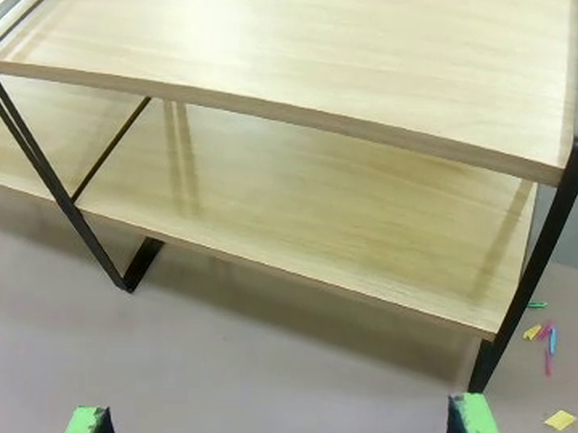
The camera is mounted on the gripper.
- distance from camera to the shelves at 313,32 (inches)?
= 13.5
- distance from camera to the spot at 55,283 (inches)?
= 26.6
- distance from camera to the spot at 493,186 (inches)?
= 19.0
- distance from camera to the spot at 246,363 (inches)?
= 23.1
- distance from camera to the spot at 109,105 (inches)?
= 24.2
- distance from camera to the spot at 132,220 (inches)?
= 20.0
